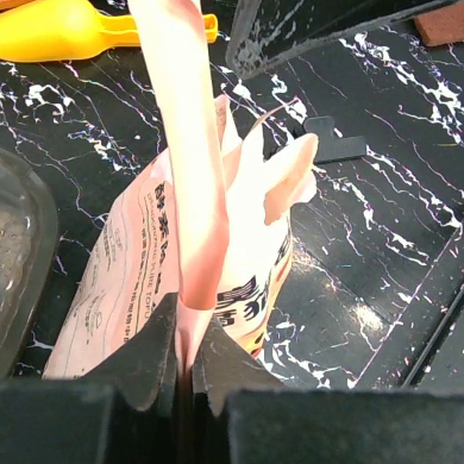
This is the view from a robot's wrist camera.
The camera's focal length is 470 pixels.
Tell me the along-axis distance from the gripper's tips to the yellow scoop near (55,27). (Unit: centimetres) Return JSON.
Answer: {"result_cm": 33.8}
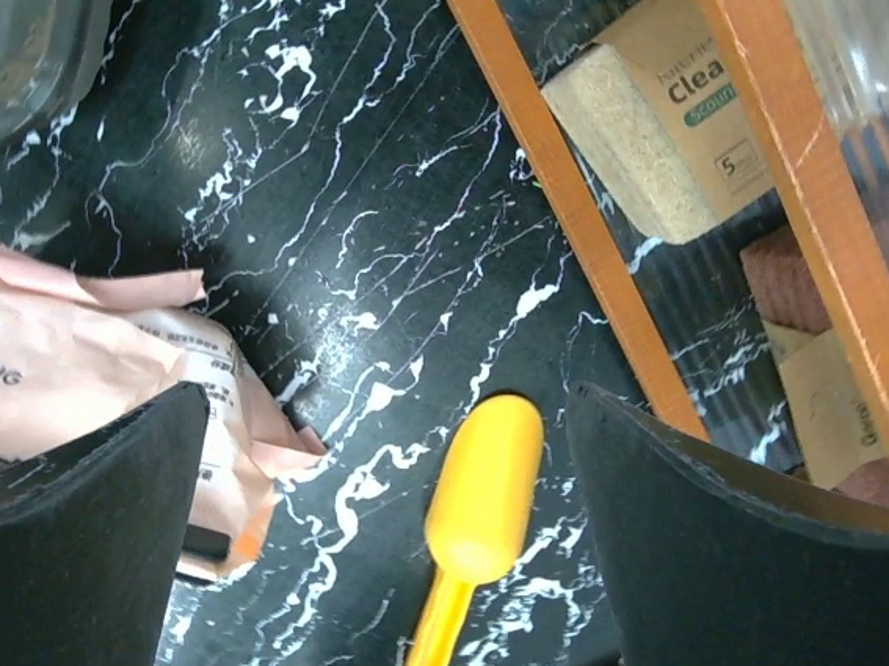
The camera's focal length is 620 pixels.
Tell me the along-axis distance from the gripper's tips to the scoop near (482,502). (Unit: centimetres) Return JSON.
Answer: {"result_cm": 6.9}
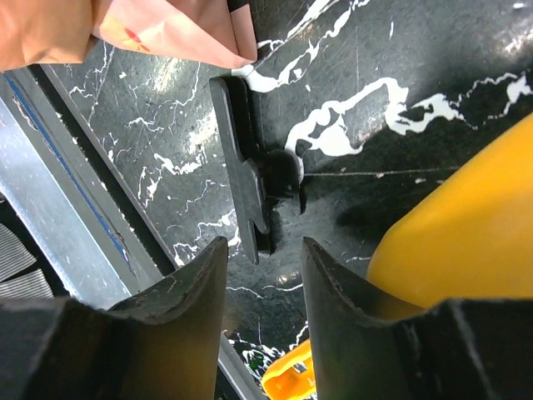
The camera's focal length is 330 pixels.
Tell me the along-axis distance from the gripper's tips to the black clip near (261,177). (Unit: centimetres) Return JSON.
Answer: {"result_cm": 2.7}
